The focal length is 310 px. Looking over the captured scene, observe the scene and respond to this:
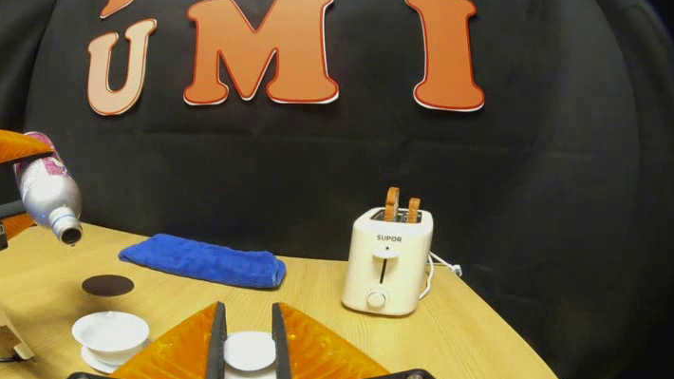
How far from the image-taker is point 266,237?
66.8cm

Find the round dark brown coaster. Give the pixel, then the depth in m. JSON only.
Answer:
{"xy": [106, 285], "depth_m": 0.388}

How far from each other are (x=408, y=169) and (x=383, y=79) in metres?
0.200

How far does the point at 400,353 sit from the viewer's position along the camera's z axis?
32.7cm

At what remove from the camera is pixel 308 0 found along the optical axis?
0.536 metres

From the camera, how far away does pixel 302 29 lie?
550mm

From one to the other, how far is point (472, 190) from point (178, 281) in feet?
1.953

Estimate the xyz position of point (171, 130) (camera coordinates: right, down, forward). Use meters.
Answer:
(-0.389, -0.161, 0.630)

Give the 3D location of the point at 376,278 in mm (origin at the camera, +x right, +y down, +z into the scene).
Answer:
(63, 143, 419)

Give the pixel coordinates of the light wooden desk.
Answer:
[469, 356]

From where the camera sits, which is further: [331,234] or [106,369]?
[331,234]

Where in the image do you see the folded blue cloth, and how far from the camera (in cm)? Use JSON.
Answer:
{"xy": [205, 260], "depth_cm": 55.7}

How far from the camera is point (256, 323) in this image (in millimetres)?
382

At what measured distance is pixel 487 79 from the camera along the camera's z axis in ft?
1.685

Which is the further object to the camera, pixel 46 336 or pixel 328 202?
pixel 328 202

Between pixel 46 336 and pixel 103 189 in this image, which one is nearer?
pixel 46 336

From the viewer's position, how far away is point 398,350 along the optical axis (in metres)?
0.335

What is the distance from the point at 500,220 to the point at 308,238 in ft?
1.400

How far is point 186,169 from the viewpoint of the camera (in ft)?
2.113

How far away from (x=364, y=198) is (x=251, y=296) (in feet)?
0.999

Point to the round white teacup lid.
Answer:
(250,352)
